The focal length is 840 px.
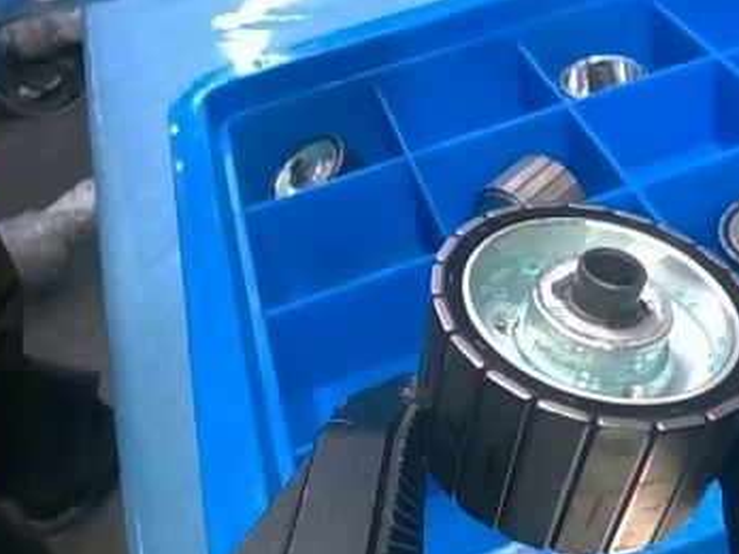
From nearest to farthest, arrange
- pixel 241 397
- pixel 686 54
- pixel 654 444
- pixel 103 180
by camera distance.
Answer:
pixel 654 444 → pixel 241 397 → pixel 686 54 → pixel 103 180

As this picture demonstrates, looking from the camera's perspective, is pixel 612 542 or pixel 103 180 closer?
pixel 612 542

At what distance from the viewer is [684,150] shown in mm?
278

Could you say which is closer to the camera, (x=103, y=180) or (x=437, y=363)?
(x=437, y=363)

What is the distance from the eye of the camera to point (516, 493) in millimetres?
83

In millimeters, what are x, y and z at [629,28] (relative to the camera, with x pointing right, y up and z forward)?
(95, 90, 300)

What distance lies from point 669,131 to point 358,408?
0.220m

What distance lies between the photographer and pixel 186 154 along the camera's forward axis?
0.860 feet

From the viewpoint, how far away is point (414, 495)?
0.267ft

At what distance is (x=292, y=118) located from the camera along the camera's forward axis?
0.969ft

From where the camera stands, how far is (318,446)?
8.1 cm

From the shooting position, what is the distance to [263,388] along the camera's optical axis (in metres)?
0.193

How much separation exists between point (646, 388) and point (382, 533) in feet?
0.094

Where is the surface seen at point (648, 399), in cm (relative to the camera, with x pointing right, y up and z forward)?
(2.6, -1.2, 7.7)

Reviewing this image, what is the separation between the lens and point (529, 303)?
0.086 meters

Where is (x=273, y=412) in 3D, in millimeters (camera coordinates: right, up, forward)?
(-21, -30, 189)

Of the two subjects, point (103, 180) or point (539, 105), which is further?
point (103, 180)

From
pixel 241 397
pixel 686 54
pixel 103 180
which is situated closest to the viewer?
pixel 241 397

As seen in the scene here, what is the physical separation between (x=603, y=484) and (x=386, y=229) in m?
0.193

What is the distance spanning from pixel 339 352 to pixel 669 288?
0.154 m

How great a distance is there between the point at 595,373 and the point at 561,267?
1.4 centimetres

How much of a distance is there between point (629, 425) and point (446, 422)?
0.020 metres

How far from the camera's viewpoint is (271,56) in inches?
11.44
